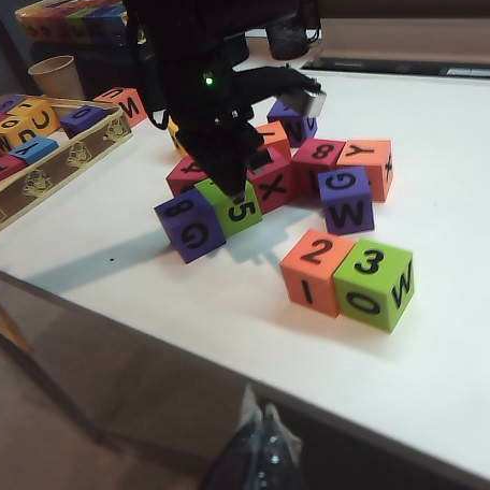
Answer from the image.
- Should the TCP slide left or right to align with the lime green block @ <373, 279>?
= right
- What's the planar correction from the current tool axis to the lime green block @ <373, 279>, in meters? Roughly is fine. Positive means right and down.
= [0.06, 0.16]
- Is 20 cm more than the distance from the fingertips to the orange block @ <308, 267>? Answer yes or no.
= no
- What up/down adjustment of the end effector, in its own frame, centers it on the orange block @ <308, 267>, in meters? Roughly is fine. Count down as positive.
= 0.16
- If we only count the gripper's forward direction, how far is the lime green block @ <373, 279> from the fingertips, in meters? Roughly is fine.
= 0.25
